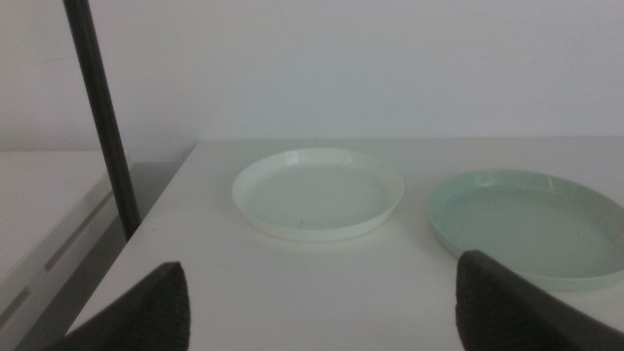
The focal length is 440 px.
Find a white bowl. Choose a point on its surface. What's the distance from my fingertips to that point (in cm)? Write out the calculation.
Where the fingertips would meet: at (326, 290), depth: about 11.9 cm
White bowl: at (319, 191), depth: about 52.1 cm
Ahead = object depth - fingertip depth = 52.1 - 11.9 = 40.2 cm
Right of the fingertips: about 0.5 cm
Down from the fingertips: about -1.2 cm
Straight-line distance = sqrt(ahead^2 + right^2 + down^2) = sqrt(40.2^2 + 0.5^2 + (-1.2)^2) = 40.2 cm
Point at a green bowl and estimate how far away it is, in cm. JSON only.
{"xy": [531, 224], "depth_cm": 45.6}
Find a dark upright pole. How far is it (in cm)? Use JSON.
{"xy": [102, 111], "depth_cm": 41.9}
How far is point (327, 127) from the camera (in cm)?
65.2
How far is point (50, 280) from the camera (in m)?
0.46
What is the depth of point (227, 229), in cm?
45.8
